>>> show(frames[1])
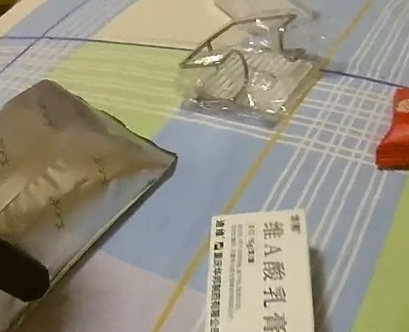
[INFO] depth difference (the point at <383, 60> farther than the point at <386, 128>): 0.047 m
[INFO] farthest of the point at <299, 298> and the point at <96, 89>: The point at <96, 89>
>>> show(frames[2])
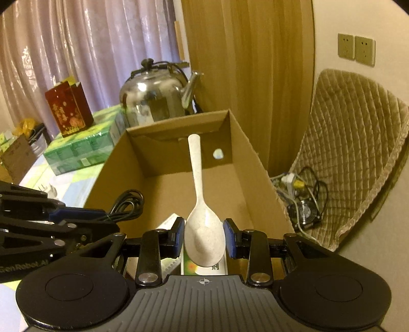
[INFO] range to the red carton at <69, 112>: 0.444 m
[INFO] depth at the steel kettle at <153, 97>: 0.489 m
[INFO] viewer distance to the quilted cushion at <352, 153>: 0.444 m
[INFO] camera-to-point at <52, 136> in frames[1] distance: 0.212 m
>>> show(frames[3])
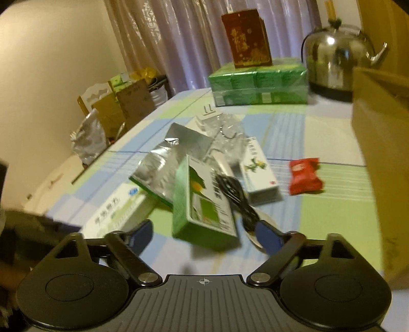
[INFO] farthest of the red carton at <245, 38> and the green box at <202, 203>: The red carton
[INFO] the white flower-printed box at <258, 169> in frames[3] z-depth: 0.242 m
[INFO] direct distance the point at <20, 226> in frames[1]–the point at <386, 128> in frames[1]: 0.196 m
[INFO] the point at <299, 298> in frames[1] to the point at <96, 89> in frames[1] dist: 0.238 m
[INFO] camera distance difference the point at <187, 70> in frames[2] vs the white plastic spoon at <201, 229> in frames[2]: 0.415 m
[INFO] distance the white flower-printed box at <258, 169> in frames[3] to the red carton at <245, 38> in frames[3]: 0.395 m
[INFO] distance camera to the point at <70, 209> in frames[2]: 0.136 m
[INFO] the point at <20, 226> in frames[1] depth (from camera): 0.193 m
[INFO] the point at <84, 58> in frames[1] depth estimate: 0.374 m
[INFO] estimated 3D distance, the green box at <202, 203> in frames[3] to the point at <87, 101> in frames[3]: 1.482 m
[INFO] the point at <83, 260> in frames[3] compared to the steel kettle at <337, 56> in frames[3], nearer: The point at <83, 260> in frames[3]
